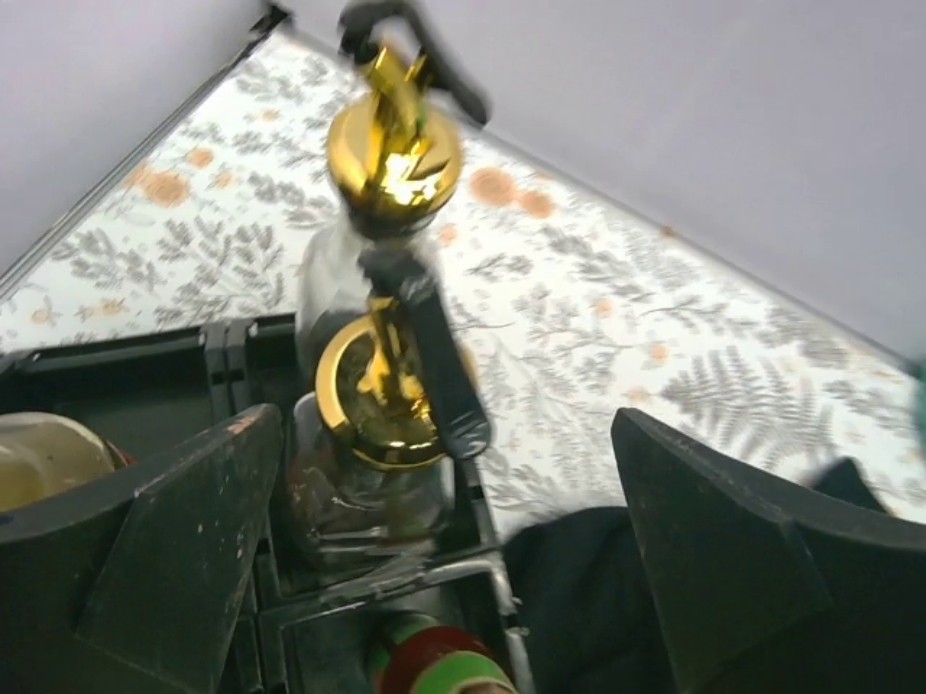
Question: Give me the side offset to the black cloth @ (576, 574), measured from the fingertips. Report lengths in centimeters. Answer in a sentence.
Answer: Compared with the fingertips, the black cloth sits off to the side by 7.7 centimetres right.

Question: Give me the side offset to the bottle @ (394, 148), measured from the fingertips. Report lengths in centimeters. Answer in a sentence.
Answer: Compared with the fingertips, the bottle @ (394, 148) sits off to the side by 1.3 centimetres left.

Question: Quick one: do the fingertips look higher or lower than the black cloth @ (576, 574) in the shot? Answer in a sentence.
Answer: In the shot, the fingertips appear higher than the black cloth @ (576, 574).

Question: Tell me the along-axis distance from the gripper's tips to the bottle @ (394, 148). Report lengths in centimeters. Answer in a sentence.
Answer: Looking down the gripper's axis, the fingertips are behind the bottle @ (394, 148) by 4.5 centimetres.

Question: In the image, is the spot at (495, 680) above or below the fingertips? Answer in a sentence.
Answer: The spot at (495, 680) appears below the fingertips in the image.

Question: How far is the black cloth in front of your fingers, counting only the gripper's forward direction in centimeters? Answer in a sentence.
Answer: Along where the gripper points, the separation between its tips and the black cloth is 3.4 centimetres.

